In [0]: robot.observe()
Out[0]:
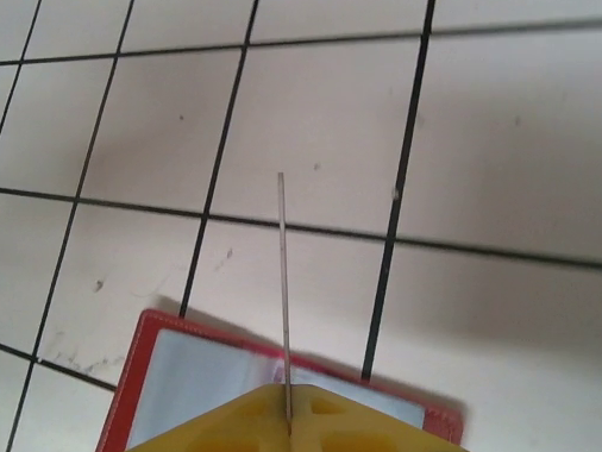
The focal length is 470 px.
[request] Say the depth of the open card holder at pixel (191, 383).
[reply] around 227 mm
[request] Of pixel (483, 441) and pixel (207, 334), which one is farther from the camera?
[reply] pixel (207, 334)
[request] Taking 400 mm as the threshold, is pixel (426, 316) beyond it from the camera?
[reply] no
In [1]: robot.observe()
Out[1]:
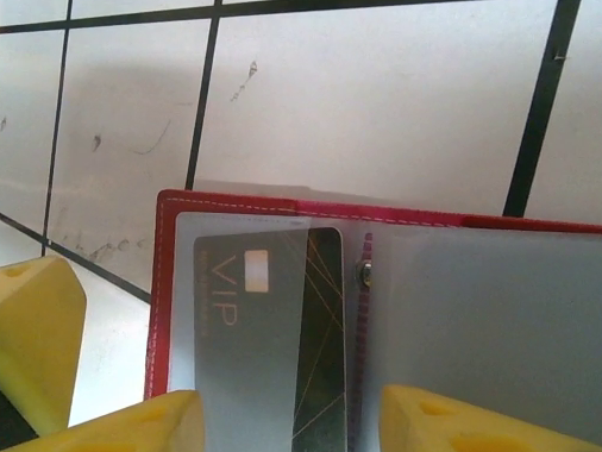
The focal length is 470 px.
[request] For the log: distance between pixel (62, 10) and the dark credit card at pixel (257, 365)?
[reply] around 187 mm
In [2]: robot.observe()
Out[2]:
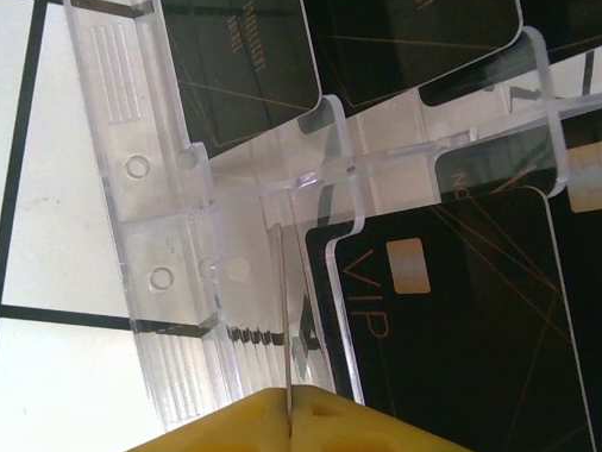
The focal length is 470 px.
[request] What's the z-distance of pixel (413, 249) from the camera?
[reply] around 89 mm
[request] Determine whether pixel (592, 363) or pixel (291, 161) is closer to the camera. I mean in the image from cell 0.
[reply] pixel (592, 363)
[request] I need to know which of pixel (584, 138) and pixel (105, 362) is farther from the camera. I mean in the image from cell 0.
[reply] pixel (105, 362)
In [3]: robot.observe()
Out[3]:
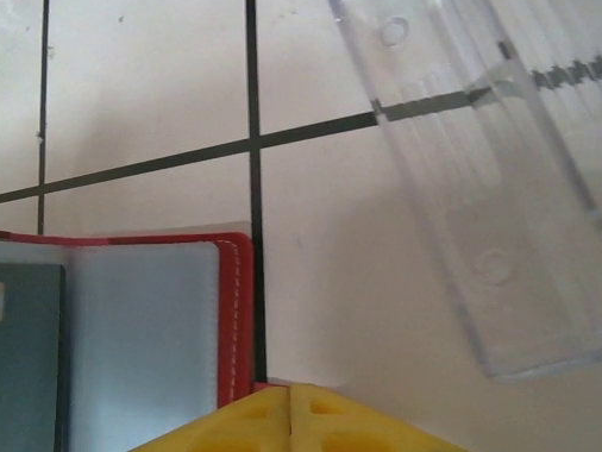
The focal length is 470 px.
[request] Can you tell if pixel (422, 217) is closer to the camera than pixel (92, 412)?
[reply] yes
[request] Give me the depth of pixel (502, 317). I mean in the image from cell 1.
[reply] around 94 mm
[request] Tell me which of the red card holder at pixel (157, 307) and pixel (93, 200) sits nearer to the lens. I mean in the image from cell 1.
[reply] the red card holder at pixel (157, 307)
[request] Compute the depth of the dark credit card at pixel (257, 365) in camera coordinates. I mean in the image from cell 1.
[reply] around 125 mm
